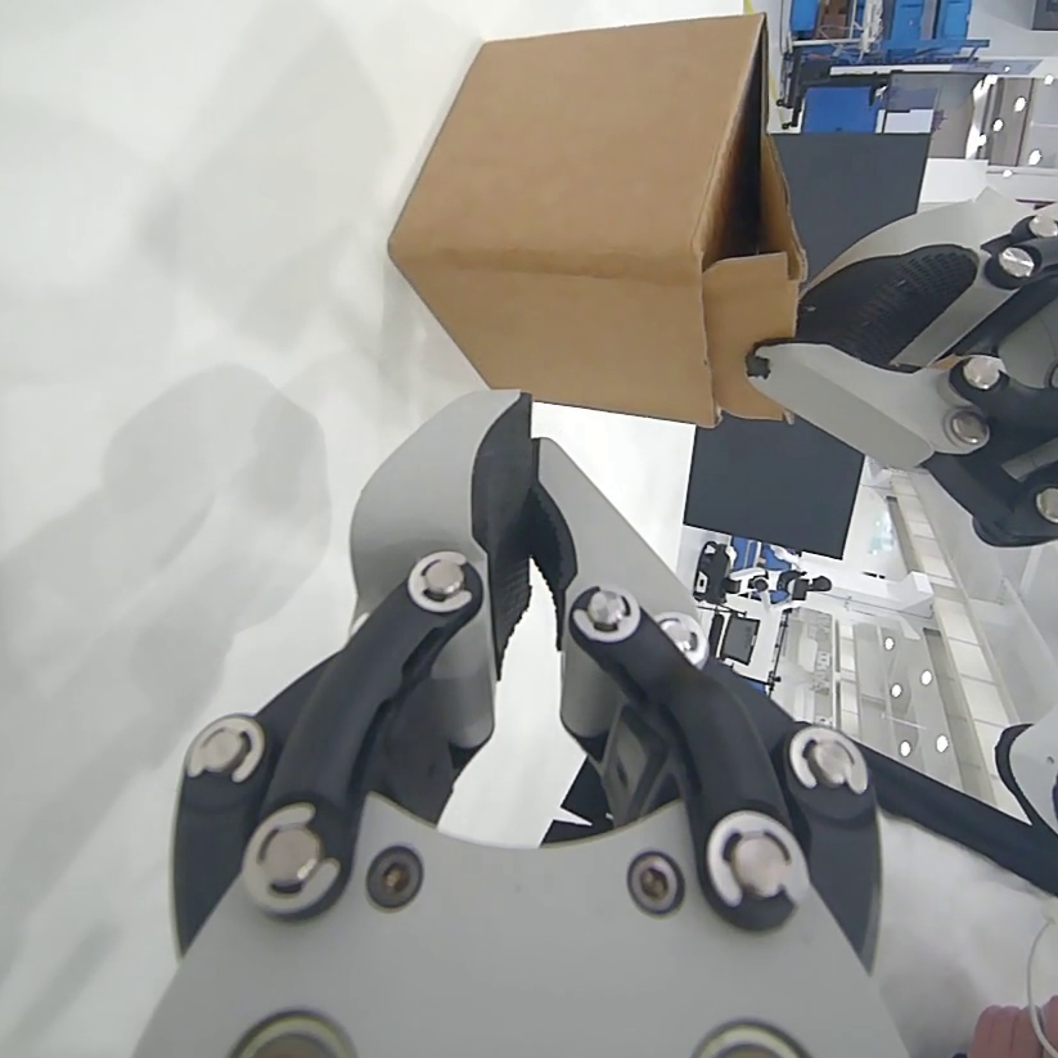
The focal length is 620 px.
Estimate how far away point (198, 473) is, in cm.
12.3
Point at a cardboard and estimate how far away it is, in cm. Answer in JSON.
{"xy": [598, 232], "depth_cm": 14.0}
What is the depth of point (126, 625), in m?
0.11
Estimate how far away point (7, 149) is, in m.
0.08
